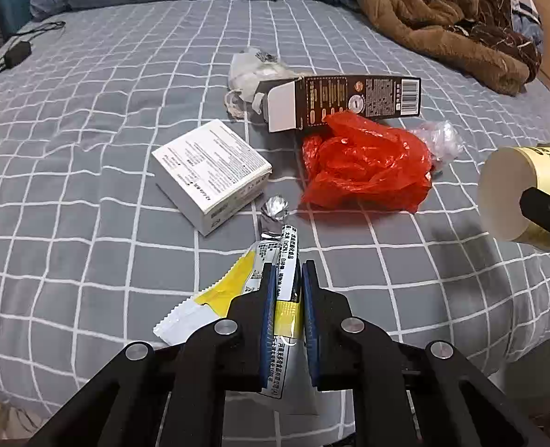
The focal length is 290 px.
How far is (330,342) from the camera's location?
0.072 metres

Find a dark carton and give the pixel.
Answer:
(337, 101)

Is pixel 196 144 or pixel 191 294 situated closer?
pixel 191 294

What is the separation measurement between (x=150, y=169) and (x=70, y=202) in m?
0.084

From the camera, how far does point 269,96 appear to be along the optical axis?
18.8cm

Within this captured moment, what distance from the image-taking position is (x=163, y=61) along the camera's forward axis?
0.349 m

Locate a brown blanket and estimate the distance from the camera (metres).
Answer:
[421,1], 0.469 metres

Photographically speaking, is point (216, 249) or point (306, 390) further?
point (216, 249)

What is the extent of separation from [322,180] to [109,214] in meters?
0.172

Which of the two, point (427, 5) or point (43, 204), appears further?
point (427, 5)

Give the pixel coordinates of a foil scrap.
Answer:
(275, 209)

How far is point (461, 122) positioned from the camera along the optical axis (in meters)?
0.361

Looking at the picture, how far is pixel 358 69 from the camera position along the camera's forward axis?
40.2 centimetres

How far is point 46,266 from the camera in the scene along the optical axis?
183mm

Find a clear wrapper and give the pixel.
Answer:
(439, 139)

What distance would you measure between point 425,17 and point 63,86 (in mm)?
763

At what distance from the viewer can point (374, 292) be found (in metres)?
0.204

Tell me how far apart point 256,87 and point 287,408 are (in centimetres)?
29.7

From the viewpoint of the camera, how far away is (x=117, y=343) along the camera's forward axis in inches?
6.34

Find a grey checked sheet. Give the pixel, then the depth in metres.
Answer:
(57, 160), 0.234 metres

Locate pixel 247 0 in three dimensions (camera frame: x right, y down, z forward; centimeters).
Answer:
(-7.8, -57.8, 58.0)

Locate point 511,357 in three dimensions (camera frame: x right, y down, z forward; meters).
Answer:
(0.261, 0.157, 0.211)

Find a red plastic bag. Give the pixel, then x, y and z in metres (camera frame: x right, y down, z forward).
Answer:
(365, 164), at (0.064, -0.041, 0.194)
